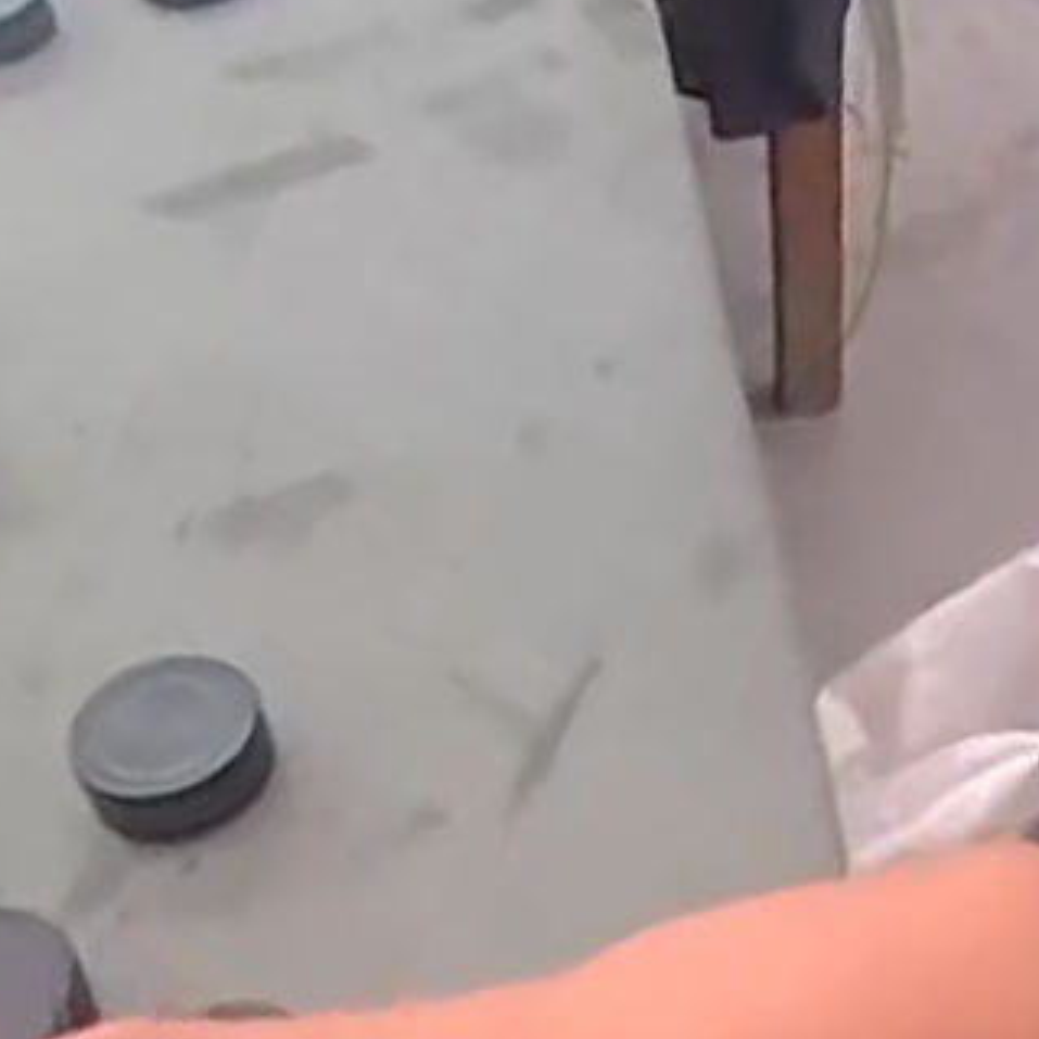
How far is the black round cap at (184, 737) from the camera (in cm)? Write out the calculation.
Opposite edges: (68, 748), (275, 748)
Physical span ~ 3.6 cm
Apparent span = 275 - 68 = 207 px
Focal length ~ 2070 px
Depth = focal length * physical span / apparent span = 2070 * 3.6 / 207 = 36.0 cm
